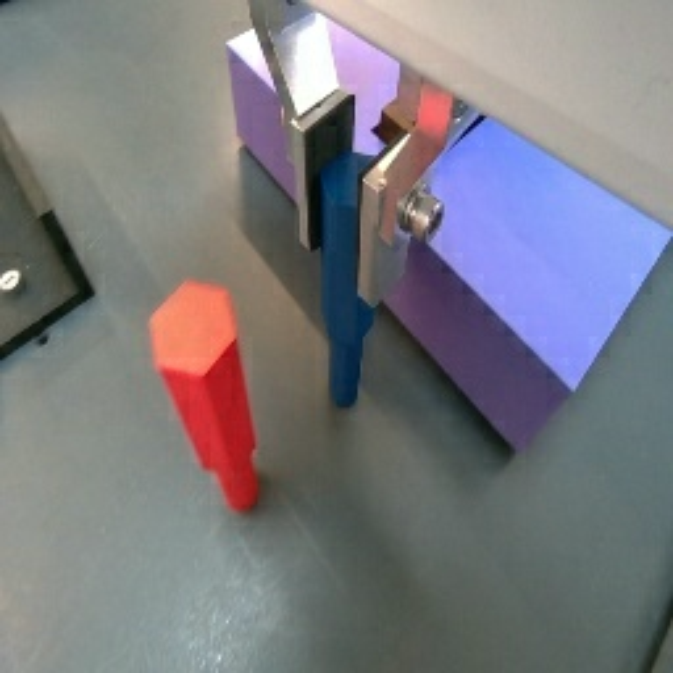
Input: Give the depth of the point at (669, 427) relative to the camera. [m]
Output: 0.212 m.
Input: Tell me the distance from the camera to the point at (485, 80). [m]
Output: 0.067 m.
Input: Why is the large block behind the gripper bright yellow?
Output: It isn't yellow; it's purple.
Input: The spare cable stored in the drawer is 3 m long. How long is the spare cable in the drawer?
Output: 3 m
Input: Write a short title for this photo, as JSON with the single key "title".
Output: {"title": "Robot Gripper at Work on a Grey Surface"}
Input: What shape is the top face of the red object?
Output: A hexagon.
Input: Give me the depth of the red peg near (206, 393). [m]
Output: 0.104 m.
